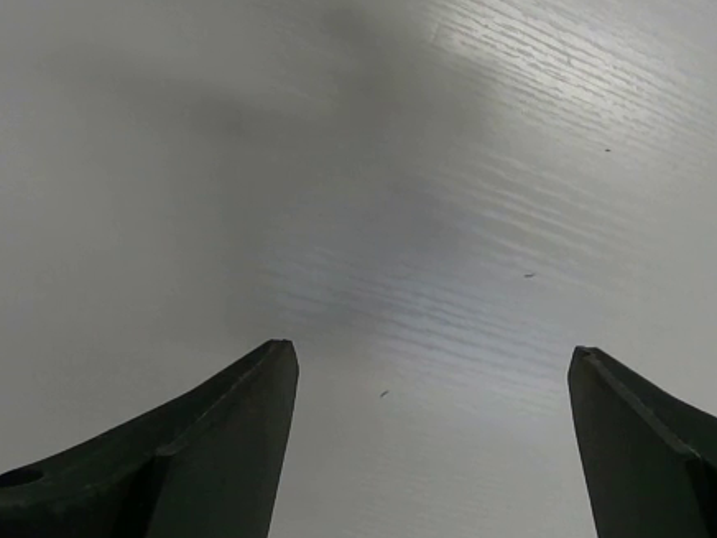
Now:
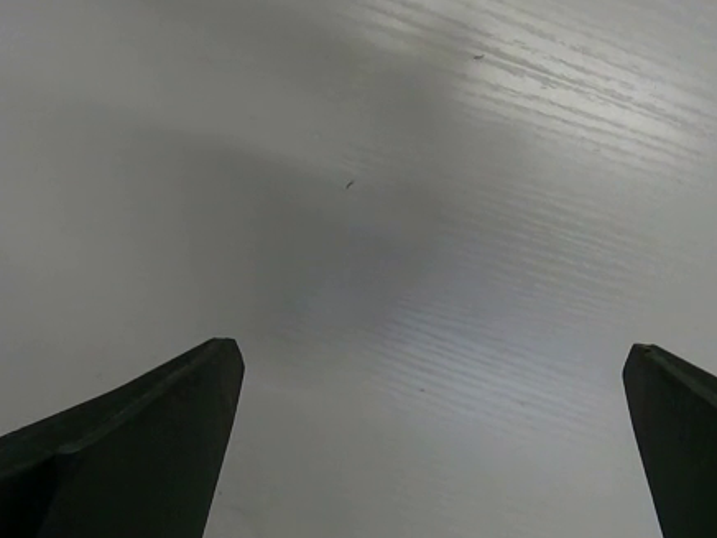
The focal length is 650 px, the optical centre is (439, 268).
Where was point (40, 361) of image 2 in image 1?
out of view
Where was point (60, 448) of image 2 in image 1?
on the gripper
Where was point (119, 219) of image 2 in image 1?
hidden
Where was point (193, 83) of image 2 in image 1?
[217, 297]
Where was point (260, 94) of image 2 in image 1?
[292, 310]
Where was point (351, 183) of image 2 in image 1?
[387, 393]
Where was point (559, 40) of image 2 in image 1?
[617, 261]
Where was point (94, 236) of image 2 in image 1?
hidden
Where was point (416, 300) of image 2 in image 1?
[449, 496]
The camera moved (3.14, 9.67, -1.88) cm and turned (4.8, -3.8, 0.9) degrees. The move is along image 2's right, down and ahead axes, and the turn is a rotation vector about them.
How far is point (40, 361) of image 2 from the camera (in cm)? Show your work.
Match in image 1: out of view, so can't triangulate
Estimated depth ≈ 26.9 cm
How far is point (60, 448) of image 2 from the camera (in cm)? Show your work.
Match in image 1: it moves with the camera, so can't triangulate
Estimated depth ≈ 8.5 cm
